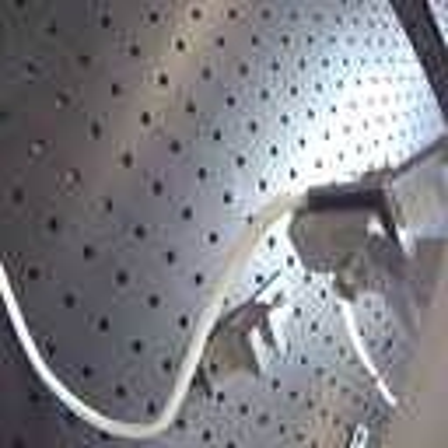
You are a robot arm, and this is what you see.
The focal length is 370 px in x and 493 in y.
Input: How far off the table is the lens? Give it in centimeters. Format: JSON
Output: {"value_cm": 21.7}
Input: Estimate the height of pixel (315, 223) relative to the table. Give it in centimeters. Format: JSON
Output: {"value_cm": 13.4}
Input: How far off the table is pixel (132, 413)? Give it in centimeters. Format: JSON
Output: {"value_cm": 0.0}
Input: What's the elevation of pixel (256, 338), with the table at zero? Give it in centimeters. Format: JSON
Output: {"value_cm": 2.8}
